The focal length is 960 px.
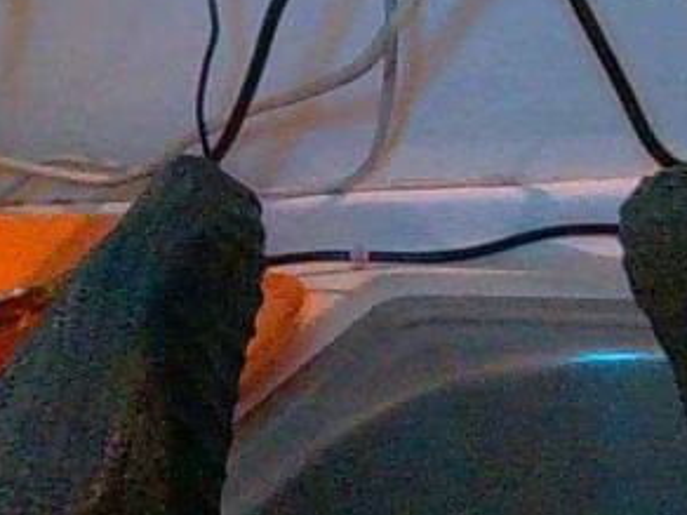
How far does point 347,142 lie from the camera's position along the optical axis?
52.2 cm

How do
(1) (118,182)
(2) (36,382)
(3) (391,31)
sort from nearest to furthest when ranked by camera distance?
(2) (36,382) → (3) (391,31) → (1) (118,182)

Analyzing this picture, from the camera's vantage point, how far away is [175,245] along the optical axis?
8.4 cm

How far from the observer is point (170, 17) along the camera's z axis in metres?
0.538

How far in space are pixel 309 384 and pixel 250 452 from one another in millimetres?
53

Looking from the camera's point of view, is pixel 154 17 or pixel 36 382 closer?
pixel 36 382

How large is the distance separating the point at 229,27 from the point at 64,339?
46.8 centimetres

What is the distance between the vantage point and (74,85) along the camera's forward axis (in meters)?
0.594

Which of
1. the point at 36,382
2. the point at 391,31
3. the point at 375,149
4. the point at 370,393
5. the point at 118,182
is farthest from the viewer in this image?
the point at 118,182

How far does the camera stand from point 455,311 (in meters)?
0.439

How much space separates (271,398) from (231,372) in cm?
30.1

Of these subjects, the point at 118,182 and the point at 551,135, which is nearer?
the point at 551,135

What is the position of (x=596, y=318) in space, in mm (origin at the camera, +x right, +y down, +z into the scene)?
(108, 26, 405)

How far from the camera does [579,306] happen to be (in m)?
0.417

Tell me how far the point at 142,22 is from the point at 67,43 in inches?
2.64

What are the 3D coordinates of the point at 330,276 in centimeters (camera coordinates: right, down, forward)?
(-0.7, 0.9, 51.0)

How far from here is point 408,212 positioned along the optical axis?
513 mm

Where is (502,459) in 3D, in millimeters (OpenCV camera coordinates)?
(63, 79, 384)

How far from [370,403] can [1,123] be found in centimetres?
39.0

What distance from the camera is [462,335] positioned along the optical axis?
41.8cm

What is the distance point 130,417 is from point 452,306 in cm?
38.3

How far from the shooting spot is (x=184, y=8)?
1.739 ft

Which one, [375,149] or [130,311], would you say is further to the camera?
[375,149]
